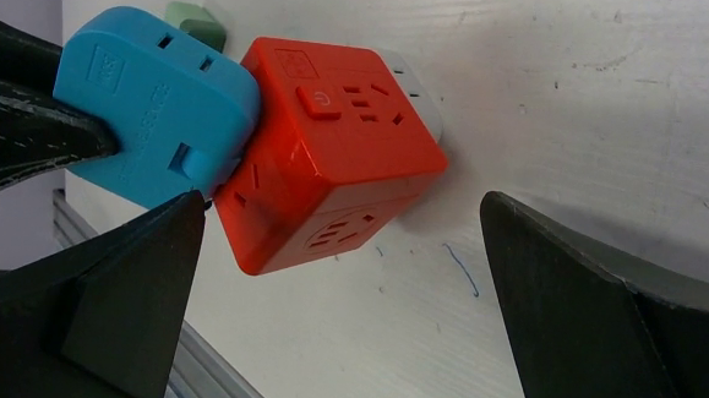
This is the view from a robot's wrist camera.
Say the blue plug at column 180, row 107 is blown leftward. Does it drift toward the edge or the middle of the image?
the edge
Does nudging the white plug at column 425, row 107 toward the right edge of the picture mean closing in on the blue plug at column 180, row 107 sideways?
no
